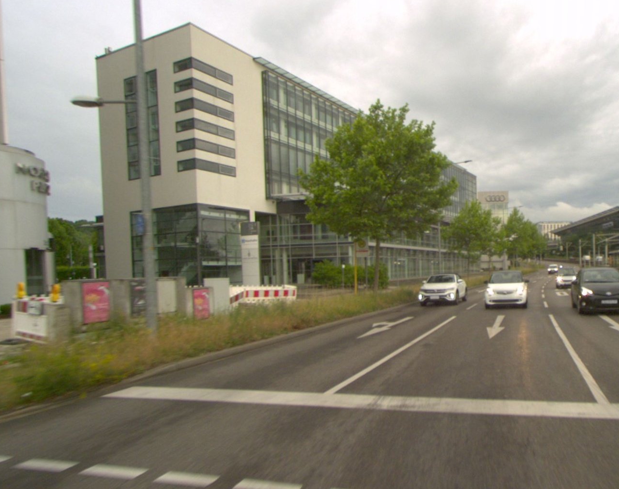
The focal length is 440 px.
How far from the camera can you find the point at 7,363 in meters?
9.33

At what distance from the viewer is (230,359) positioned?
937 centimetres

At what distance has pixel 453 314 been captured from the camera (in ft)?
51.5

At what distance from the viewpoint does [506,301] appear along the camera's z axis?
16.0 m

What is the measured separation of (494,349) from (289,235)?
135 feet

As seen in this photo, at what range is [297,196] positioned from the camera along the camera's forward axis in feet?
157

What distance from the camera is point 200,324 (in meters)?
11.6

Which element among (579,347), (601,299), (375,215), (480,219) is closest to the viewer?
(579,347)

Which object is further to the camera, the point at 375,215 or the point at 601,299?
the point at 375,215

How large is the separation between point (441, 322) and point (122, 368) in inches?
348

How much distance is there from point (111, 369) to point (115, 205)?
45421 mm

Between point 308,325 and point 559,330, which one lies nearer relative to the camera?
point 559,330

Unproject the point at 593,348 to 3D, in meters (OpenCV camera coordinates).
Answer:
(5.75, 2.10, 7.64)

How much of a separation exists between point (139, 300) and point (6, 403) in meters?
5.15

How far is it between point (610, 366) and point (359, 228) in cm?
1797

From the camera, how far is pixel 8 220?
21.7m

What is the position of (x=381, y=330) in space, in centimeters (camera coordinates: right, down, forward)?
(216, 250, 1268)

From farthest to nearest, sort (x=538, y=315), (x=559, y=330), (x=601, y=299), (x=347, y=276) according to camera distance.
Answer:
(x=347, y=276) → (x=538, y=315) → (x=601, y=299) → (x=559, y=330)

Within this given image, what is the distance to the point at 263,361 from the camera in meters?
9.13

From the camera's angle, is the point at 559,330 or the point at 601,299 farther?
the point at 601,299

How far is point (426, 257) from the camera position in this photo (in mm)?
61672

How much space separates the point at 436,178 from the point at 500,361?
13447mm

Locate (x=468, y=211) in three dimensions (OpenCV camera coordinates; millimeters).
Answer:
(17483, -3832, 45837)
